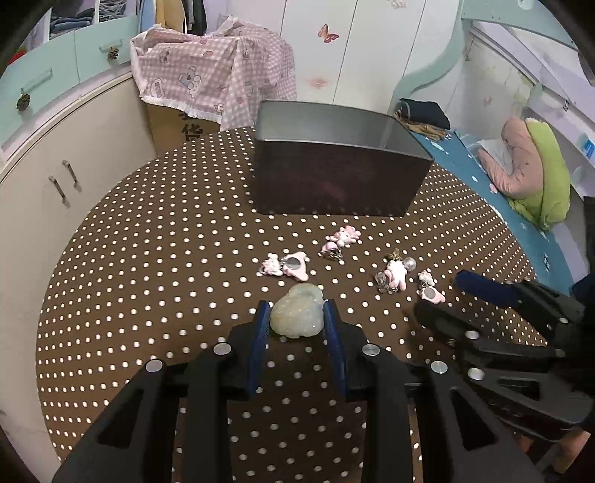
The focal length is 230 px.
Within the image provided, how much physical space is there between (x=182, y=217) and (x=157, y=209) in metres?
0.03

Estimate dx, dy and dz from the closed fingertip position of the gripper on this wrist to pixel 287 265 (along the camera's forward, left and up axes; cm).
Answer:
(2.3, 0.7, 2.4)

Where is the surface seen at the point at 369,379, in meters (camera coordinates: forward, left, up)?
(0.067, -0.024, -0.045)

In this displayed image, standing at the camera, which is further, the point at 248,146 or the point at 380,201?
the point at 248,146

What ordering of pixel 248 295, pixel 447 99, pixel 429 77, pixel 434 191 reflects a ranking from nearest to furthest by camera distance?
pixel 248 295 → pixel 434 191 → pixel 429 77 → pixel 447 99

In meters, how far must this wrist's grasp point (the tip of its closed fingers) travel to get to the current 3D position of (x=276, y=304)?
0.01

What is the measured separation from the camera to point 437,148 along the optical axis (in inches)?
41.00

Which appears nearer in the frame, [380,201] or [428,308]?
[428,308]

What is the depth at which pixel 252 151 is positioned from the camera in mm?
249

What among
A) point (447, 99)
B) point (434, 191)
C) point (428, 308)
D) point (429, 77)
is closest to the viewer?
point (428, 308)

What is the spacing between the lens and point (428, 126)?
1067 mm

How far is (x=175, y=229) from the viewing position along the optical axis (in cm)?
17.1

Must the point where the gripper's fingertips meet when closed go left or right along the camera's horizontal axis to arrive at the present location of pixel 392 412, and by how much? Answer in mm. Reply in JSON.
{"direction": "right", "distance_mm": 26}

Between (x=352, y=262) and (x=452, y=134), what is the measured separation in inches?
69.89

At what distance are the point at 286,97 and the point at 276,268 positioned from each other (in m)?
1.23

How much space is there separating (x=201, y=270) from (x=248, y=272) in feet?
0.11

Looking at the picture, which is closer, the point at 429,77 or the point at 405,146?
the point at 405,146

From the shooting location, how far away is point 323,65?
1091 millimetres

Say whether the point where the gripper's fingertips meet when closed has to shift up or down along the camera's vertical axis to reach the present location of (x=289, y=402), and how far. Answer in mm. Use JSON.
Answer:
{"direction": "down", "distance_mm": 51}

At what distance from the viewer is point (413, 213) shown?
0.21 metres

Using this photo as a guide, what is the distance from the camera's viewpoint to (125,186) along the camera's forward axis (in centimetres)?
19.7

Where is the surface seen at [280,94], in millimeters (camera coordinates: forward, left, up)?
(999, 89, 797)

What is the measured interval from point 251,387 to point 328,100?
5.298 ft

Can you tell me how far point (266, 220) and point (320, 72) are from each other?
1451mm

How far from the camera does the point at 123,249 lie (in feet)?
0.50

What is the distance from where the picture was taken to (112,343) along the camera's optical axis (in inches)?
4.25

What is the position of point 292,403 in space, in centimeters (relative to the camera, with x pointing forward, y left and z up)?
(10.8, 0.3, -8.7)
